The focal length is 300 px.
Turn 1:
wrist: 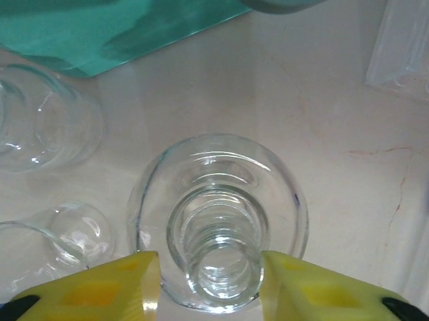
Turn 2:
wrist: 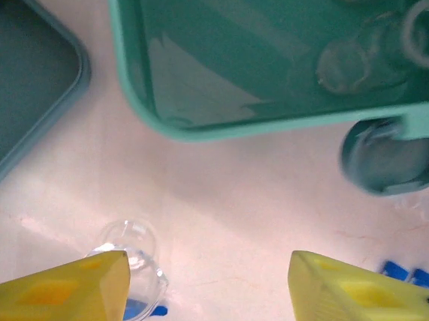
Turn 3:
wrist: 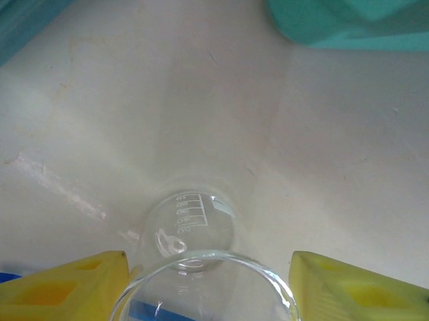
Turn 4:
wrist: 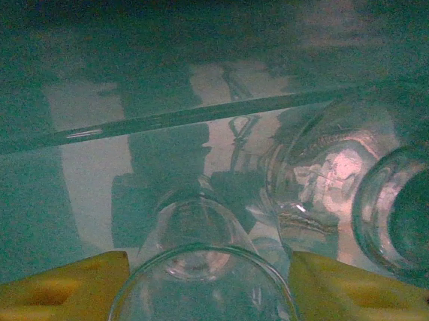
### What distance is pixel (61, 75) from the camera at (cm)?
12.7cm.

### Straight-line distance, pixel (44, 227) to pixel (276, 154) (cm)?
11.2cm.

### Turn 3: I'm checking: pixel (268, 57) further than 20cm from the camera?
No.

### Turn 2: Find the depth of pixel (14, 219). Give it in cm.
20.2cm.

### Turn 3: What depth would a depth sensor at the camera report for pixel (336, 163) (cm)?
13.4cm.

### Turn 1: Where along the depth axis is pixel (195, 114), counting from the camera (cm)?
17.0cm.

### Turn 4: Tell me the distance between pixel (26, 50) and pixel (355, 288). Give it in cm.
14.8cm.

